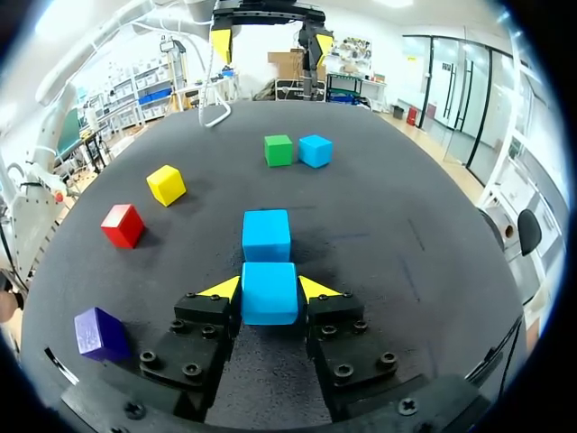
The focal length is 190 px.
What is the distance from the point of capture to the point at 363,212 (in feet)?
0.571

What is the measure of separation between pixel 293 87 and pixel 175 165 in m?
3.599

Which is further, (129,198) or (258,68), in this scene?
(258,68)

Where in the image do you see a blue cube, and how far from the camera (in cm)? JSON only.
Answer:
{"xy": [269, 292], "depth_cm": 8.9}

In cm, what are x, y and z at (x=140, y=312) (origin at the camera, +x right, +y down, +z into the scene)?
(-10.1, 7.7, 9.9)

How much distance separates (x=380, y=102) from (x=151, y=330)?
500.4 cm

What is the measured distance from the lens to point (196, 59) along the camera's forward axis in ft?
9.463

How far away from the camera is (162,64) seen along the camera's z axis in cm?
268.5

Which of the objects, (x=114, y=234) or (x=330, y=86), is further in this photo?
(x=330, y=86)

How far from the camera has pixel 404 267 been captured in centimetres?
12.6

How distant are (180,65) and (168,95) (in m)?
0.758

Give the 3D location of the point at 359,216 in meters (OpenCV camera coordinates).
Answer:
(0.079, 0.007, 0.170)

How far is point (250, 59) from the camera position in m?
3.010

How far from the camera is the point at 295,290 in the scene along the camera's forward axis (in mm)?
89

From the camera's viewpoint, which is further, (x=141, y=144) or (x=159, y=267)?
(x=141, y=144)

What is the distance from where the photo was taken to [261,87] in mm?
3404

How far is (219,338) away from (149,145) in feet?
1.336

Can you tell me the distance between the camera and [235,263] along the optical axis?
136 mm
